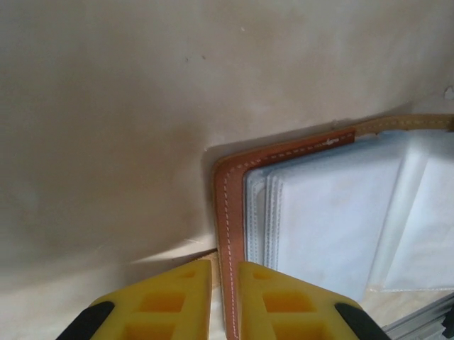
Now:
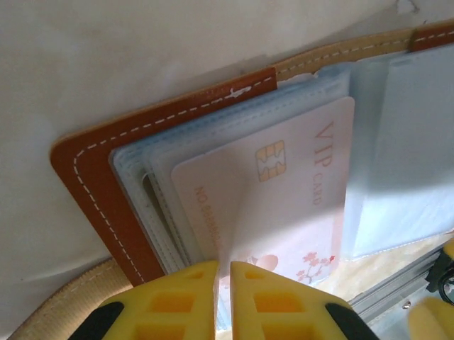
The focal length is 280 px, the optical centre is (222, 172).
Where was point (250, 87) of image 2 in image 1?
[338, 139]
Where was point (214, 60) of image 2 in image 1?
[319, 120]
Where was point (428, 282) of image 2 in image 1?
[444, 328]
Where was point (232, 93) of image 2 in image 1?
[327, 142]
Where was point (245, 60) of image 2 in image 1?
[337, 121]
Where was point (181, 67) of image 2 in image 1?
[300, 123]
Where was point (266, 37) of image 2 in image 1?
[352, 108]
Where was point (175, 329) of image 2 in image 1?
on the gripper
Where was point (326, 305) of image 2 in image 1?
on the gripper
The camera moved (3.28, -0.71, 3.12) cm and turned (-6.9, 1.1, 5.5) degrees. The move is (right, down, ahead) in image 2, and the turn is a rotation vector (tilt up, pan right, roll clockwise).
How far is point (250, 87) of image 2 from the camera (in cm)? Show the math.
Match in image 1: (338, 139)
Lens distortion: small
Corrected for the turn = (338, 139) rotated by (6.9, -1.1, -5.5) degrees = (329, 94)
Disparity in x = 329 − 250 = 79 px
Pixels from centre = 329 − 222 = 107 px
Depth = (focal length × move right − pixels from centre × move ahead) / disparity = (280 × 3.28 − 107 × 3.12) / 79 = (918.4 − 333.84) / 79 = 584.56 / 79 = 7.4 cm
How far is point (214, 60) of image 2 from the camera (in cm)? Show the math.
Match in image 1: (319, 120)
Lens distortion: small
Corrected for the turn = (319, 120) rotated by (6.9, -1.1, -5.5) degrees = (309, 75)
Disparity in x = 309 − 214 = 95 px
Pixels from centre = 309 − 222 = 87 px
Depth = (focal length × move right − pixels from centre × move ahead) / disparity = (280 × 3.28 − 87 × 3.12) / 95 = (918.4 − 271.44) / 95 = 646.96 / 95 = 6.8 cm
